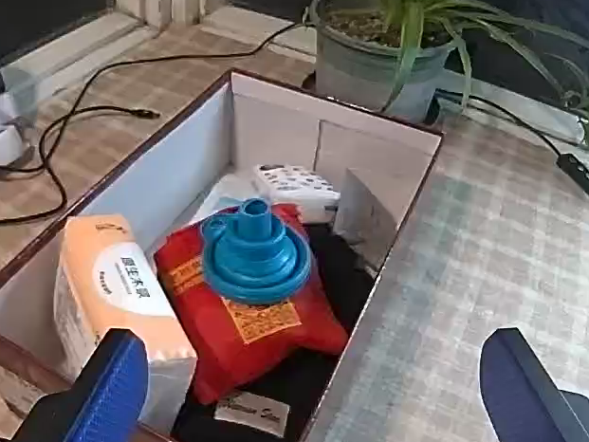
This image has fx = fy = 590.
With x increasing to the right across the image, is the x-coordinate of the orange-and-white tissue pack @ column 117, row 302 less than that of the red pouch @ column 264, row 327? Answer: yes
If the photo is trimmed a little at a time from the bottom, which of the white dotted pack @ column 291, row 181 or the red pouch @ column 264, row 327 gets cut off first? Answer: the red pouch
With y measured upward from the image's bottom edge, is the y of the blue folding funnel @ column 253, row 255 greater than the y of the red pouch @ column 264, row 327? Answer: yes
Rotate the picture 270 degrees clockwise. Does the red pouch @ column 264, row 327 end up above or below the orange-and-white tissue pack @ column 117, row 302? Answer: above
